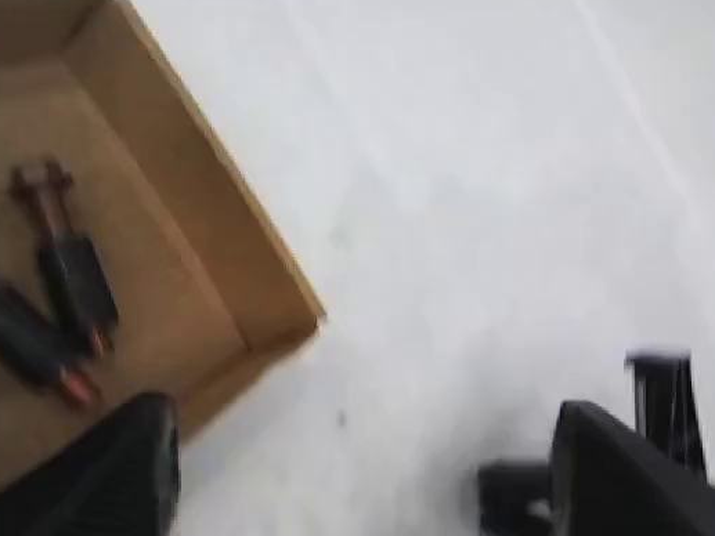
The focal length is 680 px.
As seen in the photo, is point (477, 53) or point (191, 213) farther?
point (477, 53)

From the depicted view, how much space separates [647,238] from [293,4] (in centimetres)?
36.4

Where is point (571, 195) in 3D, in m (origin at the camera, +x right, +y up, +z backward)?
(0.163, 0.055, -0.521)

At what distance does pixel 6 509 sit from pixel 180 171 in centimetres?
19.2

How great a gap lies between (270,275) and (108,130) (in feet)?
0.28

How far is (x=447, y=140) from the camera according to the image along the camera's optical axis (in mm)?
438

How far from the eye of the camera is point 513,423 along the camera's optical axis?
14.88 inches

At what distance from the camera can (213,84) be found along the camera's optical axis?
32.3 cm

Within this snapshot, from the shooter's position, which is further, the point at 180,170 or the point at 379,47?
the point at 379,47

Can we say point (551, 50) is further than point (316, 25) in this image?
Yes

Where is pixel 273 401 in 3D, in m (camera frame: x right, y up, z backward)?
(-0.035, -0.055, -0.281)

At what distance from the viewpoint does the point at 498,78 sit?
20.23 inches

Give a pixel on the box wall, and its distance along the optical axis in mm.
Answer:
(192, 184), 258 mm

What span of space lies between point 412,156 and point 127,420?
32.5 centimetres

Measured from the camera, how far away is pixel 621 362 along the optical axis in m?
0.48

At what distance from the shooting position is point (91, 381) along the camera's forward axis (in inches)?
9.15

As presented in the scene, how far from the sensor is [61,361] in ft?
0.72

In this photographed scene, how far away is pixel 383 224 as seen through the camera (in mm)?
367
